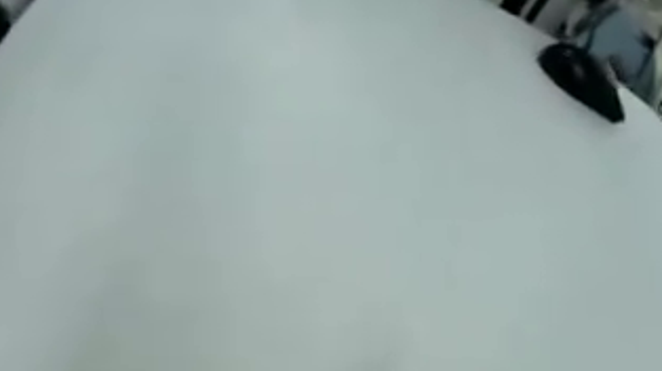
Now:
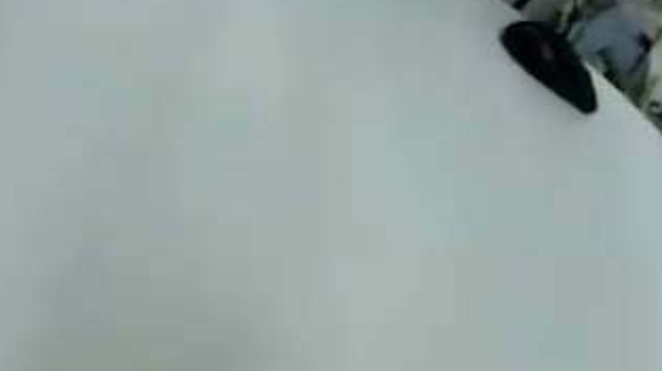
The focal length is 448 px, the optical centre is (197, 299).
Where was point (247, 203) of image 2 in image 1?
[360, 214]
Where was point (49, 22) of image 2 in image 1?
[148, 53]
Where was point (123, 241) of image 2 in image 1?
[262, 250]
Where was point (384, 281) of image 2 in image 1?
[475, 276]
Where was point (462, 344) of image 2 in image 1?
[539, 326]
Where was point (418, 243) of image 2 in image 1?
[495, 243]
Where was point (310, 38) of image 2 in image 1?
[381, 69]
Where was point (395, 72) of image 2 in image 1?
[452, 97]
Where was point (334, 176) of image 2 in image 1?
[423, 189]
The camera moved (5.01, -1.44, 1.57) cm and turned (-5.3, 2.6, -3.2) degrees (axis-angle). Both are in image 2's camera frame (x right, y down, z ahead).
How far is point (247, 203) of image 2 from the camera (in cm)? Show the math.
Match in image 1: (360, 214)
Lens distortion: too large to triangulate
Estimated depth ~ 18.4 cm
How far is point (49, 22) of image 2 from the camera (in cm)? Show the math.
Match in image 1: (148, 53)
Lens distortion: too large to triangulate
Estimated depth ~ 20.0 cm
